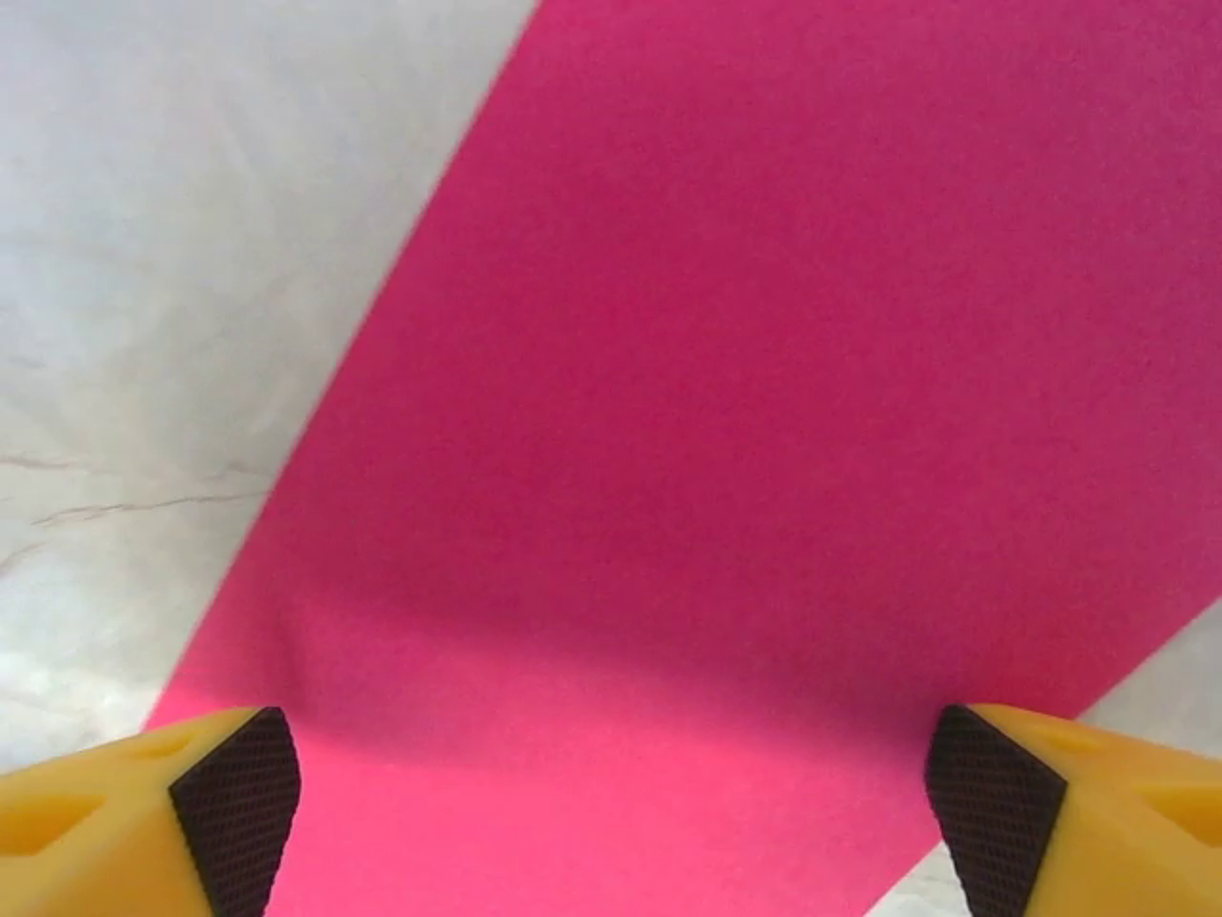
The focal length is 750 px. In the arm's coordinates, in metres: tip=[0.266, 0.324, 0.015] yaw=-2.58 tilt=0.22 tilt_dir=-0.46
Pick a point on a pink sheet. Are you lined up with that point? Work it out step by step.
Pink sheet: at (766, 419)
Going straight down, the gripper lands at: (618, 716)
Error right in the picture ≈ 0.017 m
Error up in the picture ≈ 0.040 m
Picture right, in the arm's axes = (cos(yaw), sin(yaw)) = (cos(-2.58), sin(-2.58)) = (-0.846, -0.533)
Picture up, in the arm's axes = (-sin(yaw), cos(yaw)) = (0.533, -0.846)
Move = error right · picture right + error up · picture up = 0.017 · (-0.846, -0.533) + 0.040 · (0.533, -0.846) = (0.007, -0.043) m
Target = tip + move = (0.266, 0.324) + (0.007, -0.043) = (0.273, 0.281) m
Distance to move = √(0.007² + (-0.043)²) = 0.044 m
Lined up (within 0.02 m)? 0.044 ≥ 0.02, so no
